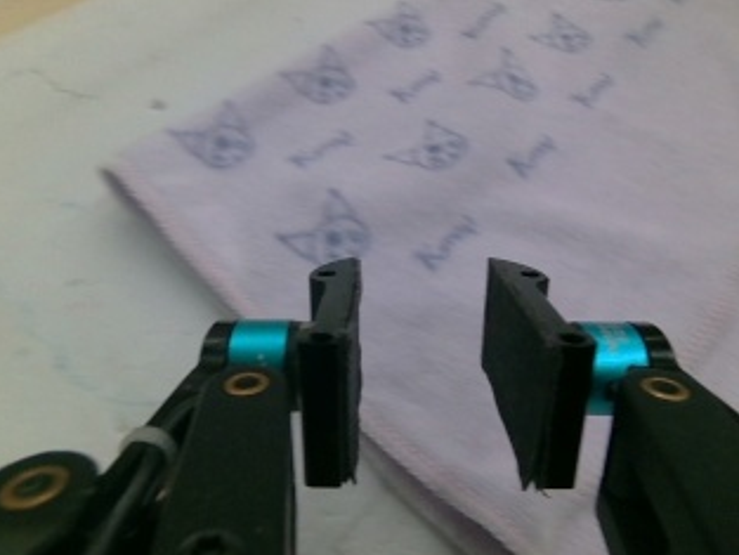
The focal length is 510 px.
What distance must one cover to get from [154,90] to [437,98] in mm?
123

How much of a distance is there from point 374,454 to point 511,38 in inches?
8.23

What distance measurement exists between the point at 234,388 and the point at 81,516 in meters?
0.02

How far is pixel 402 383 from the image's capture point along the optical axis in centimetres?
15.3

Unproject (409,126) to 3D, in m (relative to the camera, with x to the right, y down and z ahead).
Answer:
(0.017, -0.063, 0.213)

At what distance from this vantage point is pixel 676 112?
22.2 centimetres

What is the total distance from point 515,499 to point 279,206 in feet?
0.41

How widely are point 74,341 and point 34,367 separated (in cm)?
1.3

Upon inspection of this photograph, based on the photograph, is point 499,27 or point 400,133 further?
point 499,27

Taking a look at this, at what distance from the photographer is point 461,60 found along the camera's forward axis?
23.9 centimetres

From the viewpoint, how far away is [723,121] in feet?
0.72

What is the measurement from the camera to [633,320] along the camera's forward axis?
0.544 feet

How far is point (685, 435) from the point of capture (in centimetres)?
6.2

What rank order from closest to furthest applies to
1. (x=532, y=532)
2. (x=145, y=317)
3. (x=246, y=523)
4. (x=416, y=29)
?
(x=246, y=523) → (x=532, y=532) → (x=145, y=317) → (x=416, y=29)

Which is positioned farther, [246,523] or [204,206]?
[204,206]

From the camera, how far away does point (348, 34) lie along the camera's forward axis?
0.25m

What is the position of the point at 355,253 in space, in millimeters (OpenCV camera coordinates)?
(-5, -8, 177)

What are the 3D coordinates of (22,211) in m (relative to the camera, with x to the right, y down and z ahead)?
(-0.126, -0.024, 0.185)

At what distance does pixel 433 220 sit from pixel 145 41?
0.552ft

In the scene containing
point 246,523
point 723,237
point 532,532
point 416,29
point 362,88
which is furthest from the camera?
point 416,29

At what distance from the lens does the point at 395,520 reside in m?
0.13

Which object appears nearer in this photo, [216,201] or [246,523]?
[246,523]

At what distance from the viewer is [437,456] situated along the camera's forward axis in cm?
14.1
